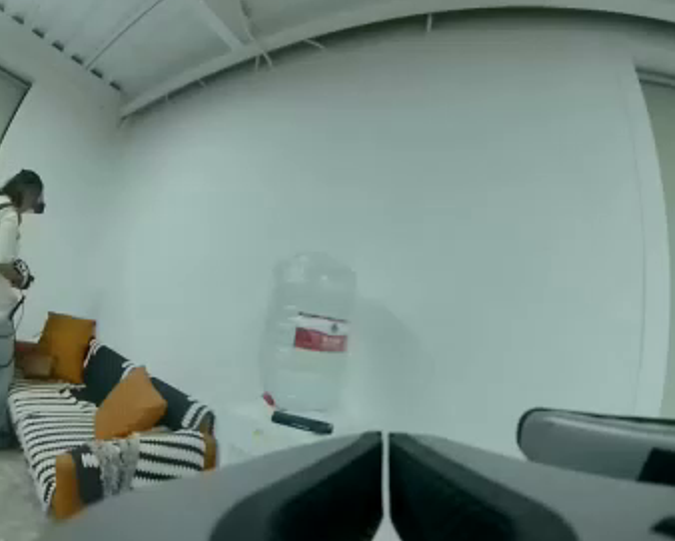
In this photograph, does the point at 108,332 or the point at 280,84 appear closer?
the point at 280,84

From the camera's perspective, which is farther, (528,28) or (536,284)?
(528,28)

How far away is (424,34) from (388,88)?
1.395 ft

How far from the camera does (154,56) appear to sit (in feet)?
6.894

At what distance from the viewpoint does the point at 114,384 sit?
5.126ft

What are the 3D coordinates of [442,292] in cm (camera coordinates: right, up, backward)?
(34.9, -7.3, -96.1)

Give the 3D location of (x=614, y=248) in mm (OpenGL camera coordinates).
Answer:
(879, 84, -725)

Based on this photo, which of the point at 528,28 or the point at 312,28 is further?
the point at 312,28

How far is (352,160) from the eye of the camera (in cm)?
128.7

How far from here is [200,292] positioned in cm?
153.3

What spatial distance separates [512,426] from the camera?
74.9 cm

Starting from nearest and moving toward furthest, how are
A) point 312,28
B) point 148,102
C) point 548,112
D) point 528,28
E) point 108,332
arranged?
point 548,112, point 528,28, point 312,28, point 108,332, point 148,102

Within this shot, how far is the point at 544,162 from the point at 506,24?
2.899ft

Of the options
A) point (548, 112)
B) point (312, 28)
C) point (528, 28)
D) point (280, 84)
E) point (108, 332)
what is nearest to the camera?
point (548, 112)

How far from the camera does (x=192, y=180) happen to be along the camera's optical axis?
72.74 inches

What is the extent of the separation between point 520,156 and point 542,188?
0.506 feet

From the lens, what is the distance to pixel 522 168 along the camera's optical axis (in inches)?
36.64

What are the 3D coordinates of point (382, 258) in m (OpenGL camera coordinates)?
(0.164, 0.045, -1.098)

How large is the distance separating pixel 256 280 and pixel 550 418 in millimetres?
1348

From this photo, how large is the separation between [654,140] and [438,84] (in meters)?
0.930

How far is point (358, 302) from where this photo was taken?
1.098m

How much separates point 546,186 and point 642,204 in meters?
0.352

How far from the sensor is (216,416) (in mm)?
1297
